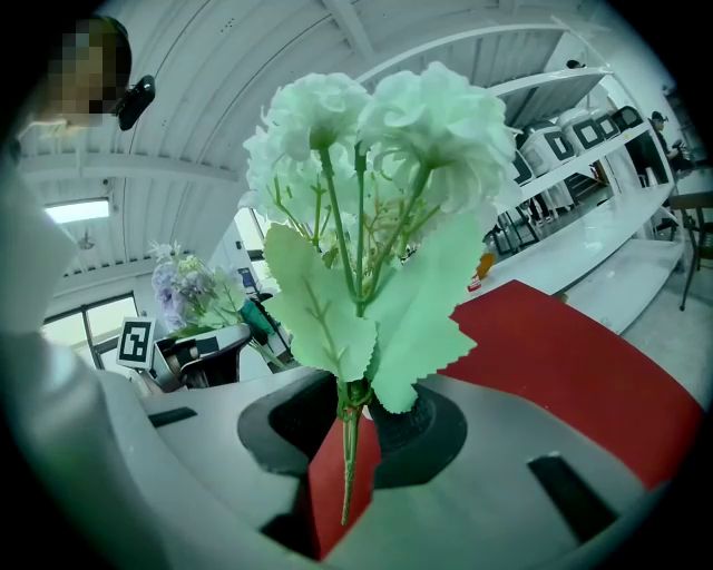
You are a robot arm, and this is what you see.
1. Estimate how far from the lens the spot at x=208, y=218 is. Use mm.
Its depth is about 1839 mm.
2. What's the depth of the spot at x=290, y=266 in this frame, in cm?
I'd estimate 7.4 cm.
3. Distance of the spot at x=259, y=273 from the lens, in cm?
Maybe 383.4 cm.
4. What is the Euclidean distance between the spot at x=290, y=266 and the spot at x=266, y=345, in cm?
It's about 333.4 cm.
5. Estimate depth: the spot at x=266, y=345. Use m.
The camera is 2.755 m from the spot at x=266, y=345.
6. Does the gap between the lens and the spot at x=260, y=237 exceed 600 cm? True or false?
False
